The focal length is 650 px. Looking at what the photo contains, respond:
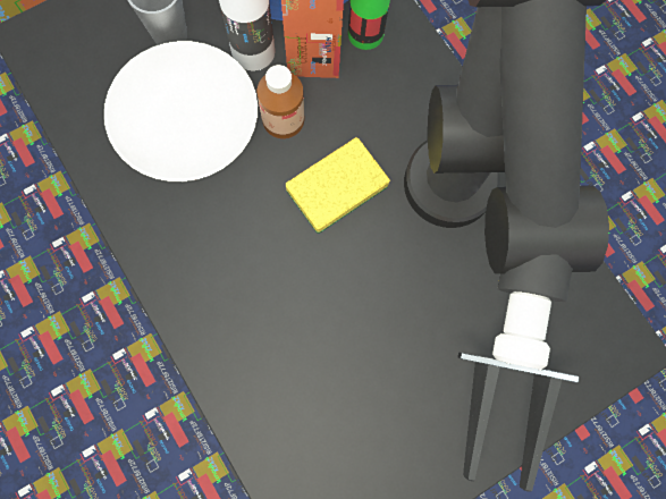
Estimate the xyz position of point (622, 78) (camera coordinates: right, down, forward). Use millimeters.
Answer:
(818, -482, 1850)

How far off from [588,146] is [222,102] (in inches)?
49.17

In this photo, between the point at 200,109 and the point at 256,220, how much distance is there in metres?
0.174

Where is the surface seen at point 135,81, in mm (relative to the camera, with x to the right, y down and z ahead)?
(-261, -223, 868)

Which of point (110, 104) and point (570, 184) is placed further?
point (110, 104)

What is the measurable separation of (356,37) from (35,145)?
119.9 cm

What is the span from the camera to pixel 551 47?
526 millimetres

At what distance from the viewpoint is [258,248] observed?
0.845 metres

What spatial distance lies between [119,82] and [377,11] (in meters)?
0.344

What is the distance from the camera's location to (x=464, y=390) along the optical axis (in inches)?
31.80

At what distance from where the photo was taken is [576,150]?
1.967 feet

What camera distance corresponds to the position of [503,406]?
804 mm

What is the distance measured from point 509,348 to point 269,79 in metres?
0.410

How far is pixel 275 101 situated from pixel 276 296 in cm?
24.2

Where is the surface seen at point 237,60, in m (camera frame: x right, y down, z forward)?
(-0.130, -0.257, 0.894)

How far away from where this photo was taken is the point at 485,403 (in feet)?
2.141

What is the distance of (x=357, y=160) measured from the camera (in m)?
0.850

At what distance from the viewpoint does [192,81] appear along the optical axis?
89.0 cm

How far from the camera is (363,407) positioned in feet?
2.625
